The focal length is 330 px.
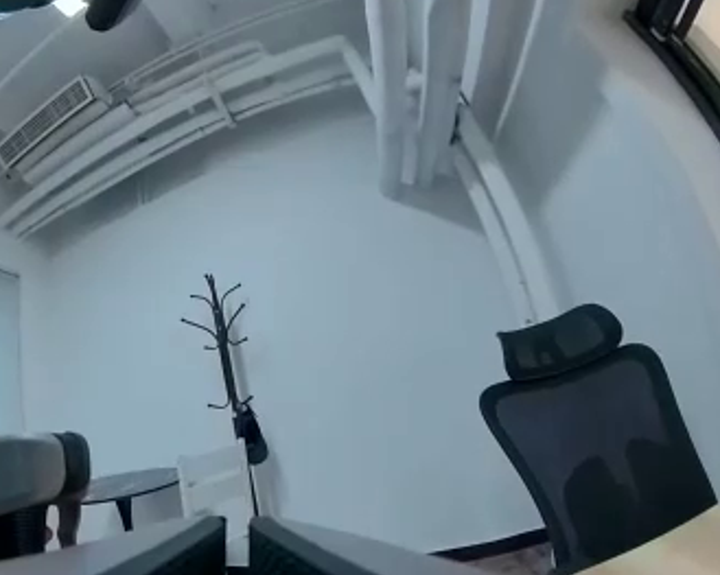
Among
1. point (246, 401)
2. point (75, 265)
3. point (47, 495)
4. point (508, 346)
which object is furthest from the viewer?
point (75, 265)

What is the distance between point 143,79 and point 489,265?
238.1cm

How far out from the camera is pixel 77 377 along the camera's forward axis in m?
1.632

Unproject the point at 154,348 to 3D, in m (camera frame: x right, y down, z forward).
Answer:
(-1.231, 0.349, 1.704)

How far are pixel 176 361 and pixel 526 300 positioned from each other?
1801 mm

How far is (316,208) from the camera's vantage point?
1.974 m

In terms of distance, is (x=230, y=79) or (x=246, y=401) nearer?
(x=246, y=401)

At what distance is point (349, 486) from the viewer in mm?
1503

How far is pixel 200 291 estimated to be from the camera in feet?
5.969

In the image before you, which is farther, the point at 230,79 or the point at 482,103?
the point at 230,79

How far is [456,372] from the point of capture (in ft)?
5.521

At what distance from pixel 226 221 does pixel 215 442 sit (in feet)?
4.469

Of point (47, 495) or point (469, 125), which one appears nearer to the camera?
point (47, 495)

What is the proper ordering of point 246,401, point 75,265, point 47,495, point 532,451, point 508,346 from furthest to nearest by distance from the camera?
point 75,265 > point 246,401 > point 508,346 > point 532,451 > point 47,495

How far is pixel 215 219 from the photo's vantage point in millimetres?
1982

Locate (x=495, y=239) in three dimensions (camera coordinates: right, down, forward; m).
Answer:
(0.603, -0.218, 1.541)

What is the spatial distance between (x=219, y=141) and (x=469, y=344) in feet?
6.860

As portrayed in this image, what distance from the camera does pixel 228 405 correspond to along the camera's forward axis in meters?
1.603

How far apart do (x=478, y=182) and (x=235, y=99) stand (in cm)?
144.6

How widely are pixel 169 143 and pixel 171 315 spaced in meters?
1.170

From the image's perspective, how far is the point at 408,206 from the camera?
6.458ft

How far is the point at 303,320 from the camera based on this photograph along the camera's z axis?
1.762 m

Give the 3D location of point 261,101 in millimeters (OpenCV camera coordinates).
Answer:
(-520, -1156, 1887)
